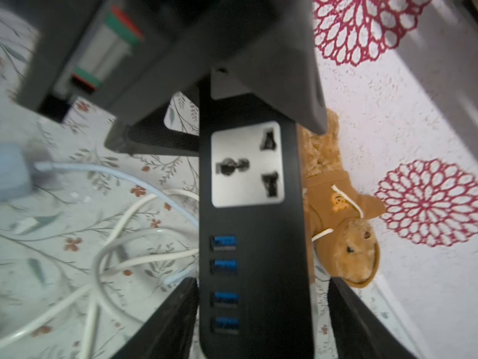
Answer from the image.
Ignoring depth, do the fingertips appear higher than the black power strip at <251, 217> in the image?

No.

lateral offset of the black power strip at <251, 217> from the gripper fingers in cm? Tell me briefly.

For the black power strip at <251, 217>: 0.6 centimeters left.

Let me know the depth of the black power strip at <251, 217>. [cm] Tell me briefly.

About 9.0 centimeters.

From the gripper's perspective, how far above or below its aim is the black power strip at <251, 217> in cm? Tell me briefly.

Estimate: 3.2 centimeters up.

